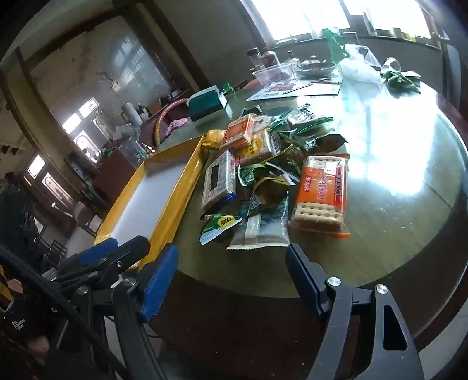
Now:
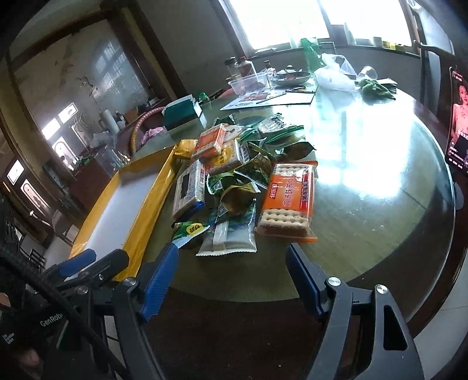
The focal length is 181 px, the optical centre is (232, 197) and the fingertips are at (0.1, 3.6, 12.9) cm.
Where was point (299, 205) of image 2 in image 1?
[334, 199]
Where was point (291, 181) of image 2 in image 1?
[324, 174]
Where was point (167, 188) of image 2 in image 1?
[195, 179]
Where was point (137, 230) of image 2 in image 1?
[165, 221]
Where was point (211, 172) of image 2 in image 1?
[242, 162]
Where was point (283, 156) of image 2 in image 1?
[315, 148]
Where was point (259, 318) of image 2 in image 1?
[288, 314]
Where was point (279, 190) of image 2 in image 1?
[312, 183]
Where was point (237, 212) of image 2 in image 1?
[270, 205]
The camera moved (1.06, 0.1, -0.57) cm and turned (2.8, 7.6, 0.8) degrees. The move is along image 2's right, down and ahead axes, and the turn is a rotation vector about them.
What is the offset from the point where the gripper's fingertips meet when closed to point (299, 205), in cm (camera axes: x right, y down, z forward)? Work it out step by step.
In image 1: (334, 199)
Lens distortion: too large to triangulate
Estimated depth ≈ 19.0 cm
Right of the camera ≈ 7.5 cm
Down from the camera ≈ 0.8 cm
Offset = (right, down, depth) − fingertips = (7.5, 0.8, 19.0) − (0.1, 3.6, 12.9) = (7.4, -2.8, 6.1) cm
Between the fingers? no
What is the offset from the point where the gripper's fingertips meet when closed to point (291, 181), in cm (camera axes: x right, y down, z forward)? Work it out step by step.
In image 1: (324, 174)
Lens distortion: too large to triangulate
Estimated depth ≈ 21.7 cm
Right of the camera ≈ 7.4 cm
Down from the camera ≈ -2.0 cm
Offset = (right, down, depth) − fingertips = (7.4, -2.0, 21.7) − (0.1, 3.6, 12.9) = (7.3, -5.6, 8.8) cm
Between the fingers? no
